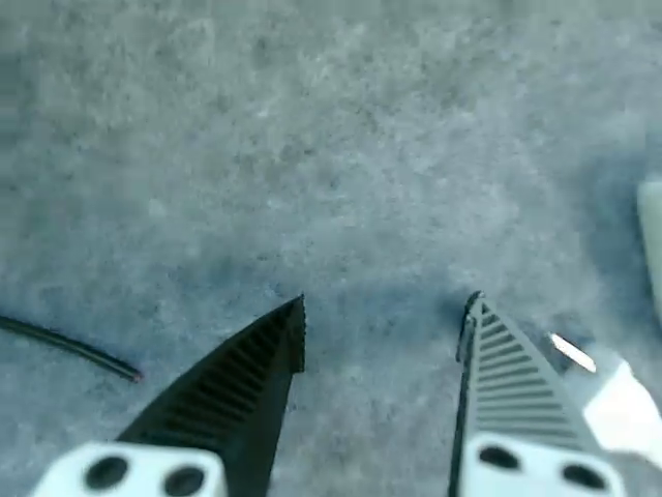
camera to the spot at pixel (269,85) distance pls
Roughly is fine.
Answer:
0.14 metres
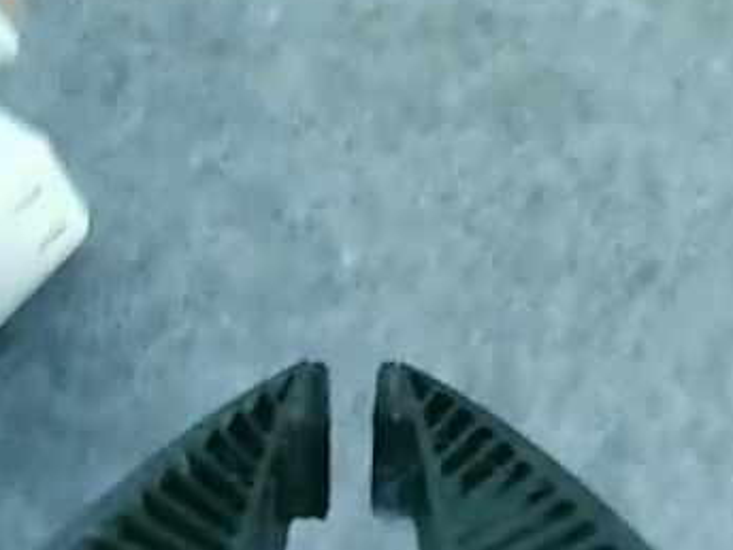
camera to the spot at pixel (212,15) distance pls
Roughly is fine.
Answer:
0.21 metres
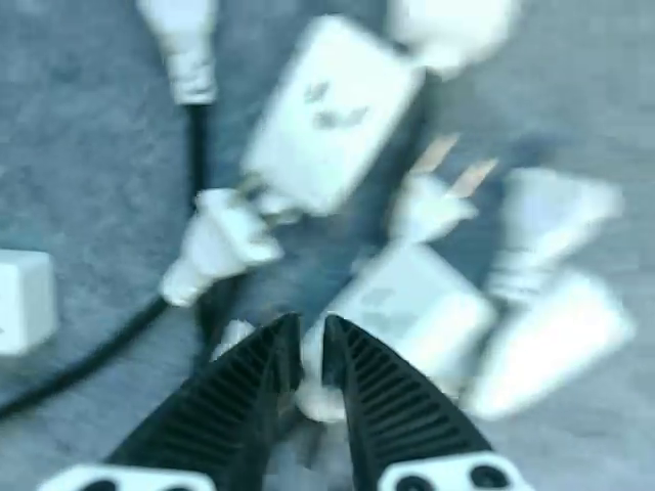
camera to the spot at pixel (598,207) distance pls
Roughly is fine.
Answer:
0.13 metres
